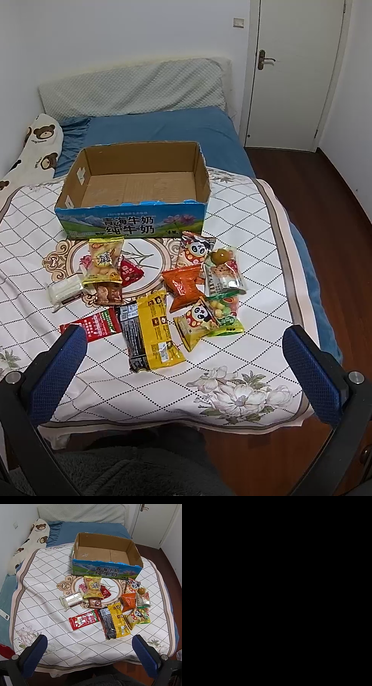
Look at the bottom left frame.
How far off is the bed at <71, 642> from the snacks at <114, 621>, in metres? Estimated: 0.188 metres.
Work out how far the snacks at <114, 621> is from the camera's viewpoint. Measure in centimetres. That's 40.2 centimetres.
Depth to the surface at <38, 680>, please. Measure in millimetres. It's 762 millimetres away.
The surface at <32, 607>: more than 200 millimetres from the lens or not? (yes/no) yes
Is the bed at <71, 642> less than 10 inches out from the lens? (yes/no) no
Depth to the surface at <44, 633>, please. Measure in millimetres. It's about 359 millimetres away.
